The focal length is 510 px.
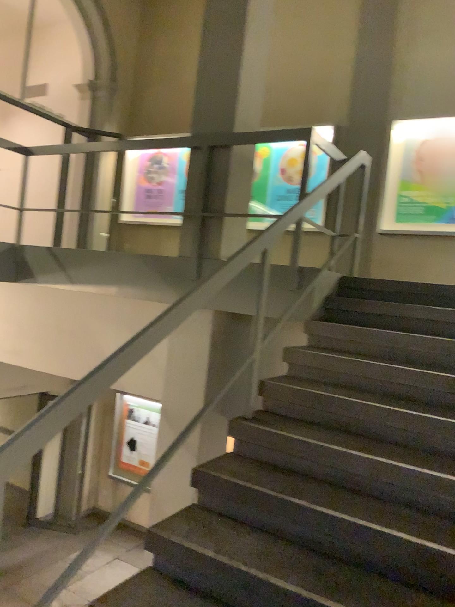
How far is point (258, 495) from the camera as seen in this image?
2025 mm

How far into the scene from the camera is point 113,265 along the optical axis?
13.6 feet

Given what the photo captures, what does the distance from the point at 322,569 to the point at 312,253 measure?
2141mm

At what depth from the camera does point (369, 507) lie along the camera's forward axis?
197 cm

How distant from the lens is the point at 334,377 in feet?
8.99

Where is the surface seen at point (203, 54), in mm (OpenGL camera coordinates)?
(-166, 1766, -3688)

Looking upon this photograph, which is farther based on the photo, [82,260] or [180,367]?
[82,260]

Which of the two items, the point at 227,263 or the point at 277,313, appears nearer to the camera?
the point at 227,263

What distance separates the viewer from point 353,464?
2143 mm

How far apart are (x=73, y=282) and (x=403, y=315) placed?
2616mm

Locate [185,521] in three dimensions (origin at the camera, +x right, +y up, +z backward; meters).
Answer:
(-0.17, -0.89, -2.01)

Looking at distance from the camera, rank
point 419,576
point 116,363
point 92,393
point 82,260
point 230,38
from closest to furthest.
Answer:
point 92,393 → point 116,363 → point 419,576 → point 230,38 → point 82,260

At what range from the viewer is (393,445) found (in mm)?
2242

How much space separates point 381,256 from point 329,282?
0.53m

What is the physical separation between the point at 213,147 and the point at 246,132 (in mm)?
256

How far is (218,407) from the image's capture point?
3.73 meters

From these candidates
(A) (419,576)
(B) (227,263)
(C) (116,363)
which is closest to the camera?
(C) (116,363)

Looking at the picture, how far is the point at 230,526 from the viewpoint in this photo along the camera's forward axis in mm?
2016

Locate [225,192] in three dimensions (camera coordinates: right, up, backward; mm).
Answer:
(-11, 764, -3691)

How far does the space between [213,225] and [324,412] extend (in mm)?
1756

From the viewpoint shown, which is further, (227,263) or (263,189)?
(263,189)

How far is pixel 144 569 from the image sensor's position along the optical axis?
1847 mm

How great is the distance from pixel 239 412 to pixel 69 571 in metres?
2.26
